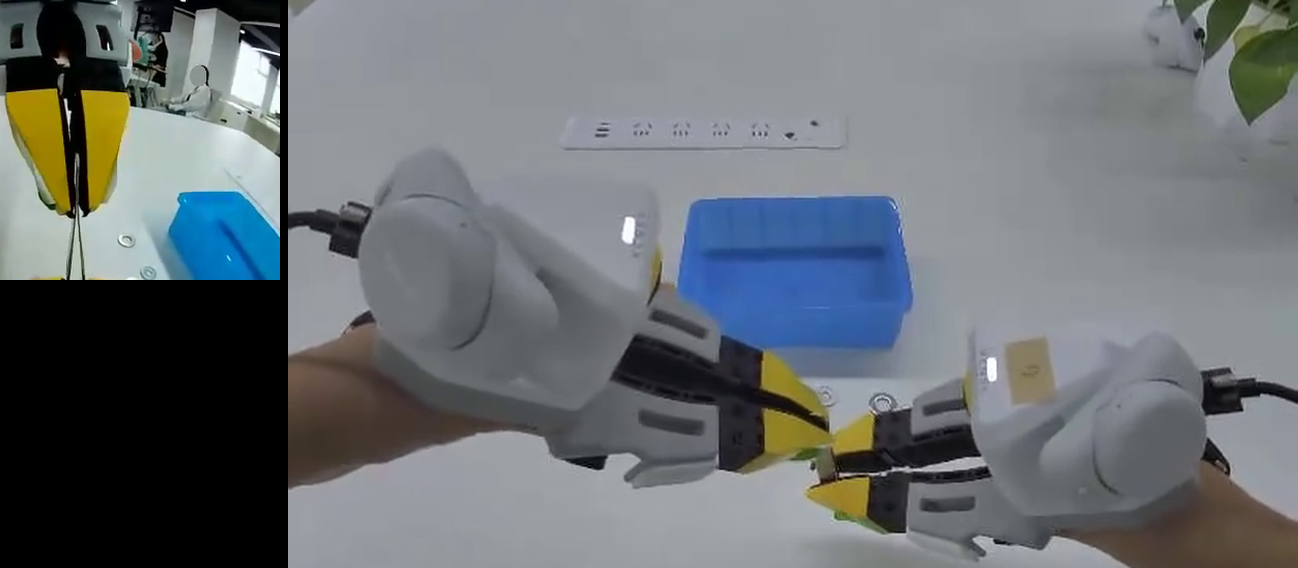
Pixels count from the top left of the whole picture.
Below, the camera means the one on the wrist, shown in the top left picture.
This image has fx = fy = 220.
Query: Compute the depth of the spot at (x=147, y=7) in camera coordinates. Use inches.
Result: 69.5
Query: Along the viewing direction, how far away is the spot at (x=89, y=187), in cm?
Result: 7.1
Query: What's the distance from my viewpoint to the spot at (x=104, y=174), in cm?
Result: 7.4
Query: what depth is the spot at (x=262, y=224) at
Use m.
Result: 0.239
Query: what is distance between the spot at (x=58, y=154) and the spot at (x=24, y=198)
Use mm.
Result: 199
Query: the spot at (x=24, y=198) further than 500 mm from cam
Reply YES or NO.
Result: NO
